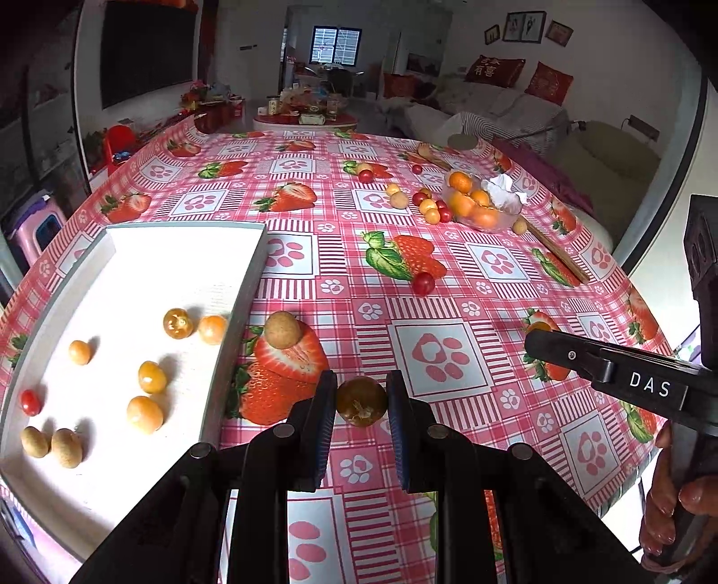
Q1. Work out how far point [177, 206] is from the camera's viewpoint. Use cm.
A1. 30.2 centimeters

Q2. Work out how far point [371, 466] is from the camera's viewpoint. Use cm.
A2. 14.8 centimeters

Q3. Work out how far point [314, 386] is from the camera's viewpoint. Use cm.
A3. 17.9 centimeters

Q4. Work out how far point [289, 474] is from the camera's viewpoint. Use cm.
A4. 6.7 centimeters

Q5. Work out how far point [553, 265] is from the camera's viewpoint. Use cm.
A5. 34.1 centimeters

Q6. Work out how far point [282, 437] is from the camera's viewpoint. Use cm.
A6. 7.6 centimeters

